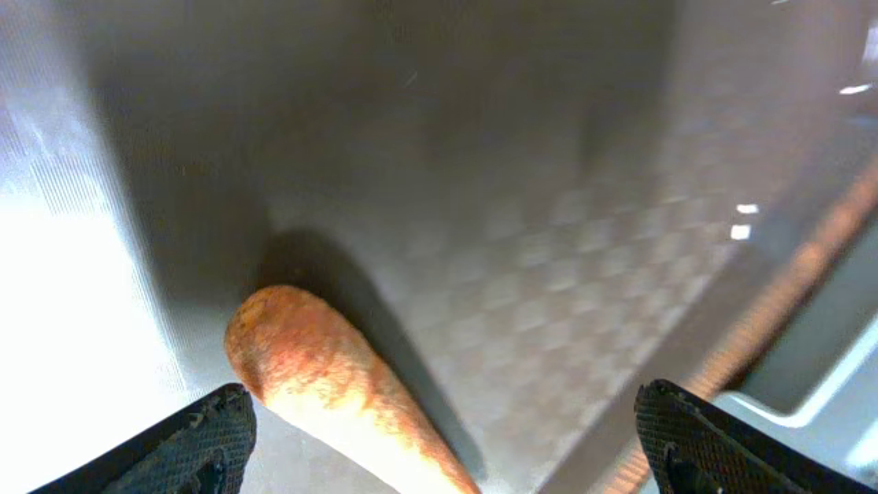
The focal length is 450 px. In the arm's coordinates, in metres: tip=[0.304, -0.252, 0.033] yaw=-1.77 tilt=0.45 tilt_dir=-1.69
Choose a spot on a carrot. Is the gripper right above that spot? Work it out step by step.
Carrot: at (309, 368)
Where the gripper would land: (375, 307)
Gap right in the picture: about -0.023 m
Gap up in the picture: about 0.001 m
Picture right, in the arm's axes = (cos(yaw), sin(yaw)) = (cos(-1.77), sin(-1.77)) = (-0.198, -0.980)
Picture up, in the arm's axes = (-sin(yaw), cos(yaw)) = (0.980, -0.198)
Move = gap right * picture right + gap up * picture up = -0.023 * (-0.198, -0.980) + 0.001 * (0.980, -0.198) = (0.006, 0.022) m
Target = tip + move = (0.304, -0.252) + (0.006, 0.022) = (0.310, -0.230) m
Distance to move = sqrt(0.006^2 + 0.022^2) = 0.023 m
Lined up (within 0.02 m)? 0.023 >= 0.02, so no
